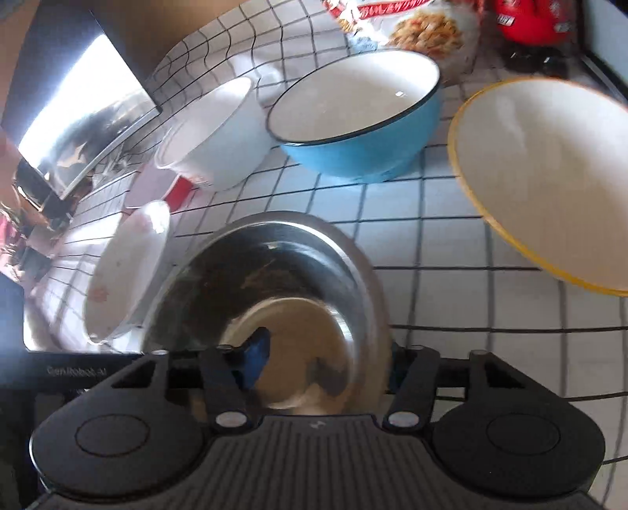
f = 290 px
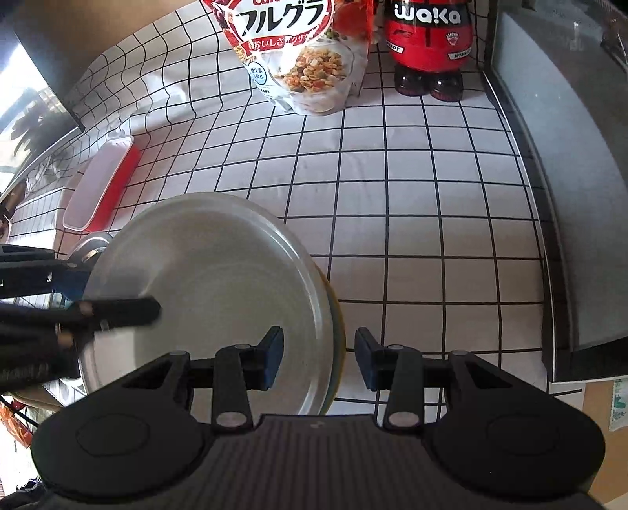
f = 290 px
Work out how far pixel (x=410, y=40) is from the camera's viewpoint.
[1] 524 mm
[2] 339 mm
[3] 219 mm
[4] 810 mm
3
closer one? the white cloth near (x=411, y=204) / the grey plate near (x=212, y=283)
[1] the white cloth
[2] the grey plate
2
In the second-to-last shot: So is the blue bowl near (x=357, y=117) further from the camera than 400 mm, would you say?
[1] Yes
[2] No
2
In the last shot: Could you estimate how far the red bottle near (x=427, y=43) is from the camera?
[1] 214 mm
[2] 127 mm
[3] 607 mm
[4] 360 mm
1
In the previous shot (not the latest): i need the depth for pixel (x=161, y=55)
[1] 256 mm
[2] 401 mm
2
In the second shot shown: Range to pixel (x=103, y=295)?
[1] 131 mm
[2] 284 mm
1
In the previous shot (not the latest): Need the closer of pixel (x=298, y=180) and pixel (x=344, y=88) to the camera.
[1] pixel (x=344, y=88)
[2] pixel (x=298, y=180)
1
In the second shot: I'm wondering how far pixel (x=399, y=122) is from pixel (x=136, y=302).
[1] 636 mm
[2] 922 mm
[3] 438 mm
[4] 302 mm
4
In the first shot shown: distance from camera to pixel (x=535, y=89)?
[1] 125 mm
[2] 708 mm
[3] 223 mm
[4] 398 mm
1
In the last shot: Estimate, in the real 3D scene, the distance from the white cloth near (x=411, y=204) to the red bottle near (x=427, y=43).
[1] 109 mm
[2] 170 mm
2
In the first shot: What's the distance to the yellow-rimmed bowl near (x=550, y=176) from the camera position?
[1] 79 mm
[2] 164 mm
2
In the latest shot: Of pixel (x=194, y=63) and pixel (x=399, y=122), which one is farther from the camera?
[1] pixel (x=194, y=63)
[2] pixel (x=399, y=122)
1
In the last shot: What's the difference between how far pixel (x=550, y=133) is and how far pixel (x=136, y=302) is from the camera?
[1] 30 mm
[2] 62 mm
1
